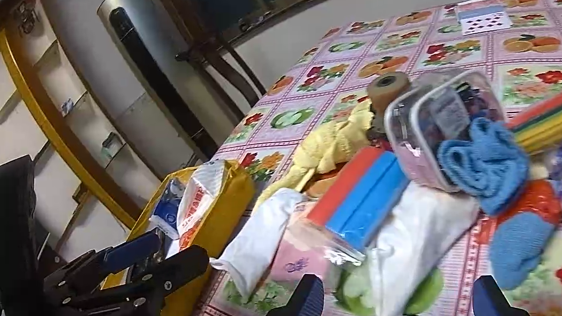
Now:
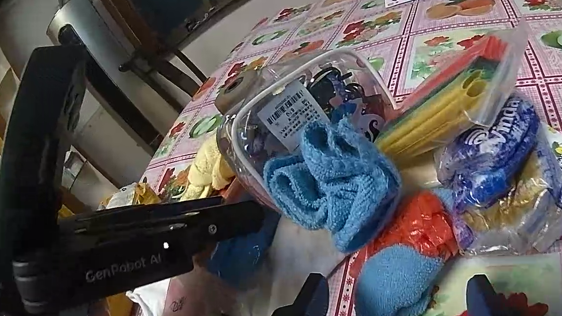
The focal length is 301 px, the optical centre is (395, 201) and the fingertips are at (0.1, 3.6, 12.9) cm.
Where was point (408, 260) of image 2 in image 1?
[535, 223]
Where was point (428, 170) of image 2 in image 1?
[536, 167]
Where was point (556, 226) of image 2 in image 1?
out of view
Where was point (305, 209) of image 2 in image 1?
[473, 178]
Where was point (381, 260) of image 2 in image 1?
[515, 222]
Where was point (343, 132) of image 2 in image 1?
[502, 129]
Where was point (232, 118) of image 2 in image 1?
[402, 106]
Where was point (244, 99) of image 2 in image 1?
[403, 94]
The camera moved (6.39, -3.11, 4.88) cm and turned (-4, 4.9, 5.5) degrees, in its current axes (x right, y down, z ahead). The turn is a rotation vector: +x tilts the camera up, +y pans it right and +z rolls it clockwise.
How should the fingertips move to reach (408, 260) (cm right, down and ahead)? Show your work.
Match in image 1: (535, 223)
Lens distortion: too large to triangulate
Depth ≈ 12.3 cm
Right of the camera = (x - centre x) × depth / focal length = (408 - 395) × 12.3 / 301 = 0.5 cm
Down from the camera = (y - centre y) × depth / focal length = (260 - 201) × 12.3 / 301 = 2.4 cm
Offset = (right, down, depth) - fingertips = (0.5, 2.4, 12.3) - (0.1, 3.6, 12.9) = (0.4, -1.2, -0.6) cm
Between the fingers? maybe
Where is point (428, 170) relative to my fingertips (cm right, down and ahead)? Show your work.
Match in image 1: (536, 167)
Lens distortion: too large to triangulate
Depth ≈ 15.8 cm
Right of the camera = (x - centre x) × depth / focal length = (428 - 395) × 15.8 / 301 = 1.7 cm
Down from the camera = (y - centre y) × depth / focal length = (170 - 201) × 15.8 / 301 = -1.6 cm
Offset = (right, down, depth) - fingertips = (1.7, -1.6, 15.8) - (0.1, 3.6, 12.9) = (1.6, -5.2, 2.9) cm
Between the fingers? no
